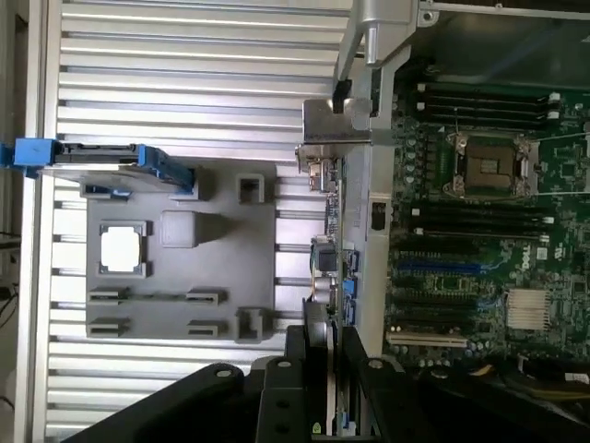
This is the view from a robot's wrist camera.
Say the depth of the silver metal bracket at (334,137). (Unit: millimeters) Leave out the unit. 130
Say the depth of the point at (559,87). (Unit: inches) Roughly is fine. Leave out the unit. 16
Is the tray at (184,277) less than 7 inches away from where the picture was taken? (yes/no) no
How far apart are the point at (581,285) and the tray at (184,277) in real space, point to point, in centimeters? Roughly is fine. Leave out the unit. 45
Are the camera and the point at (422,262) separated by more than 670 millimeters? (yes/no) no
